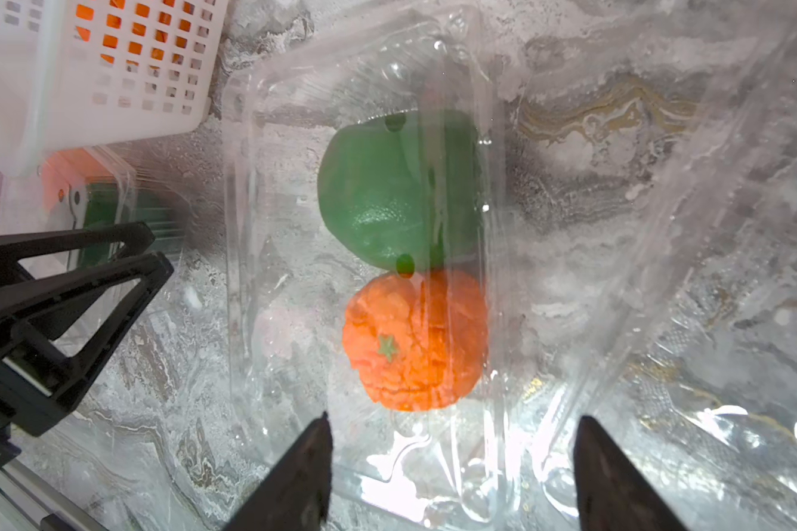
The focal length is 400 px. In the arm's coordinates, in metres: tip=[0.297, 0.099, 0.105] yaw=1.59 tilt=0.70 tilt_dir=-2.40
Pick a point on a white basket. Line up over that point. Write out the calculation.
White basket: at (38, 90)
Going straight down, the gripper lands at: (554, 342)
Offset right in the image: about -0.224 m
Offset up in the image: about 0.109 m
Image right, in the arm's axes = (cos(yaw), sin(yaw)) = (cos(1.59), sin(1.59)) = (-0.019, 1.000)
Image up, in the arm's axes = (-sin(yaw), cos(yaw)) = (-1.000, -0.019)
Move = offset right * image right + offset up * image up = -0.224 * (-0.019, 1.000) + 0.109 * (-1.000, -0.019) = (-0.105, -0.226) m
New position = tip + move = (0.297, 0.099) + (-0.105, -0.226) = (0.192, -0.127) m
Distance to move = sqrt((-0.105)^2 + (-0.226)^2) = 0.249 m
Lined up before the move (within 0.02 m)? 0.249 >= 0.02, so no
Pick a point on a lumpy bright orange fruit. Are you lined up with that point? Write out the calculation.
Lumpy bright orange fruit: at (416, 334)
Going straight down, the gripper lands at: (554, 342)
Offset right in the image: about -0.041 m
Offset up in the image: about 0.009 m
Image right, in the arm's axes = (cos(yaw), sin(yaw)) = (cos(1.59), sin(1.59)) = (-0.019, 1.000)
Image up, in the arm's axes = (-sin(yaw), cos(yaw)) = (-1.000, -0.019)
Move = offset right * image right + offset up * image up = -0.041 * (-0.019, 1.000) + 0.009 * (-1.000, -0.019) = (-0.008, -0.041) m
New position = tip + move = (0.297, 0.099) + (-0.008, -0.041) = (0.289, 0.058) m
Distance to move = sqrt((-0.008)^2 + (-0.041)^2) = 0.042 m
Lined up (within 0.02 m)? 0.042 >= 0.02, so no
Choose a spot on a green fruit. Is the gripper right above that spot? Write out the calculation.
Green fruit: at (400, 175)
Going straight down, the gripper lands at: (554, 342)
Offset right in the image: about -0.044 m
Offset up in the image: about 0.066 m
Image right, in the arm's axes = (cos(yaw), sin(yaw)) = (cos(1.59), sin(1.59)) = (-0.019, 1.000)
Image up, in the arm's axes = (-sin(yaw), cos(yaw)) = (-1.000, -0.019)
Move = offset right * image right + offset up * image up = -0.044 * (-0.019, 1.000) + 0.066 * (-1.000, -0.019) = (-0.065, -0.045) m
New position = tip + move = (0.297, 0.099) + (-0.065, -0.045) = (0.232, 0.054) m
Distance to move = sqrt((-0.065)^2 + (-0.045)^2) = 0.079 m
Lined up (within 0.02 m)? 0.079 >= 0.02, so no
